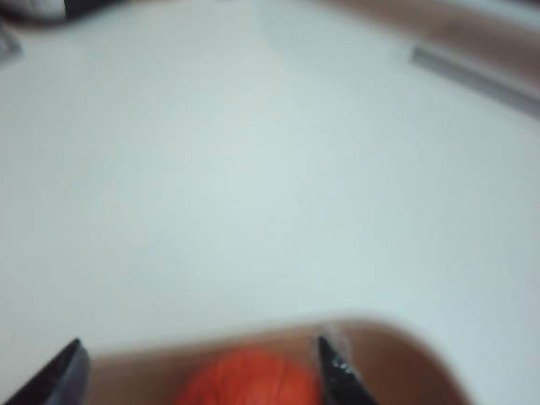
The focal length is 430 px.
does the gripper need to shift left to line up with the wrinkled red-orange ball
Answer:
no
Robot, how far forward along the approach axis is the wrinkled red-orange ball from your fingertips (cm)?
Answer:
2.9
